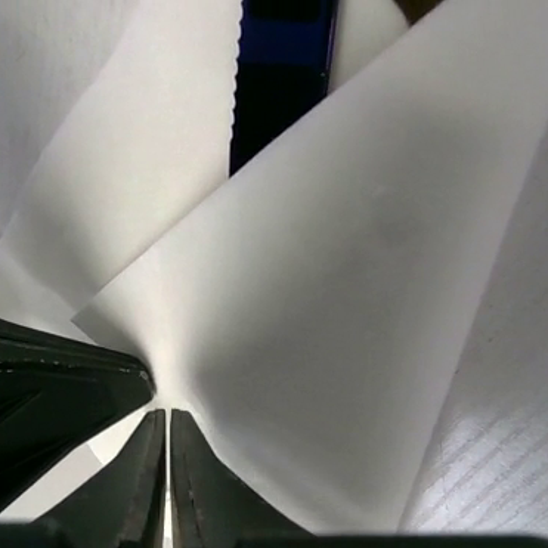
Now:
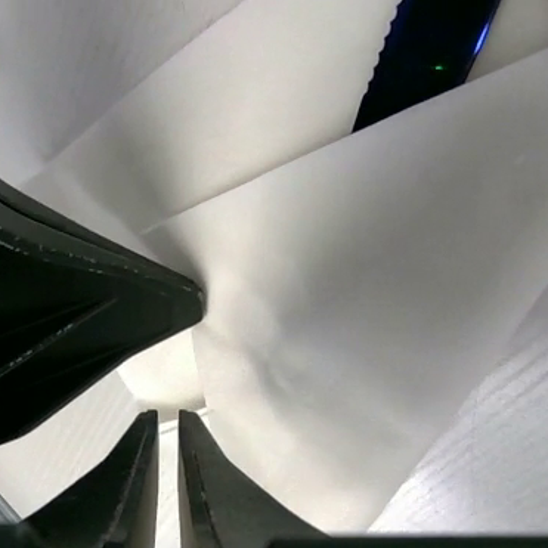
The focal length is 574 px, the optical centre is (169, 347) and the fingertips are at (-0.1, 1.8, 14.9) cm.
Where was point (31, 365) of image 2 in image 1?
out of view
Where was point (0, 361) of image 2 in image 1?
out of view
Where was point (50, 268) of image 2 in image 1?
out of view
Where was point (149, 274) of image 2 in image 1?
[75, 361]
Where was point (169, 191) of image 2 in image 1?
[92, 266]
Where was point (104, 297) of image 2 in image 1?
[24, 394]
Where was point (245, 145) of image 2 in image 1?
[143, 210]
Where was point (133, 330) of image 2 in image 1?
[72, 420]
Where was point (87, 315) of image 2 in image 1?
[9, 415]
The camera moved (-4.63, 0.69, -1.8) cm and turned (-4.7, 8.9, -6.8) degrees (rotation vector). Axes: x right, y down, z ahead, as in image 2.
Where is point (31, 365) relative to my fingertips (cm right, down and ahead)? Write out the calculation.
Match in image 1: out of view, so can't triangulate
Estimated depth ≈ 16.2 cm
Right of the camera = (x − centre x) × depth ÷ focal length = (31 − 169) × 16.2 ÷ 574 = -3.9 cm
Down from the camera = (y − centre y) × depth ÷ focal length = (365 − 347) × 16.2 ÷ 574 = 0.5 cm
From the fingertips = (right, down, depth) − fingertips = (-3.9, 0.5, 16.2) − (-0.1, 1.8, 14.9) = (-3.8, -1.3, 1.3) cm
If I closed now, would that point be between the fingertips? no
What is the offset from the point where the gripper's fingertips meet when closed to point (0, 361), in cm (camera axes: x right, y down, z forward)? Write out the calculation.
Match in image 1: out of view, so can't triangulate
Estimated depth ≈ 15.1 cm
Right of the camera = (x − centre x) × depth ÷ focal length = (0 − 169) × 15.1 ÷ 574 = -4.4 cm
Down from the camera = (y − centre y) × depth ÷ focal length = (361 − 347) × 15.1 ÷ 574 = 0.4 cm
From the fingertips = (right, down, depth) − fingertips = (-4.4, 0.4, 15.1) − (-0.1, 1.8, 14.9) = (-4.3, -1.4, 0.2) cm
If I closed now, would that point be between the fingertips? maybe
